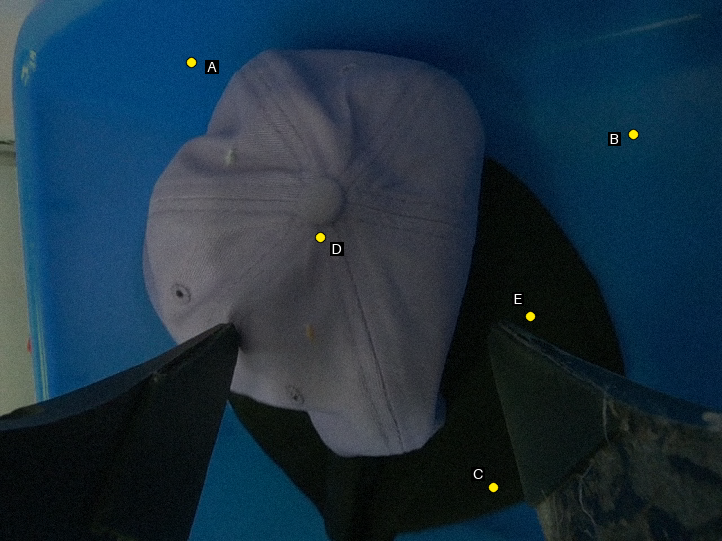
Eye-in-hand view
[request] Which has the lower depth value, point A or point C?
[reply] Point C.
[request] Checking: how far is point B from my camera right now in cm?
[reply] Around 17.6cm.
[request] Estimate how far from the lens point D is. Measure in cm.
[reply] Around 14.8cm.
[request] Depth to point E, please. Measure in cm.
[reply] Around 19.3cm.
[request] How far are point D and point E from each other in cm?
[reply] Around 10.3cm.
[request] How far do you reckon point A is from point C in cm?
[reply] Around 26.5cm.
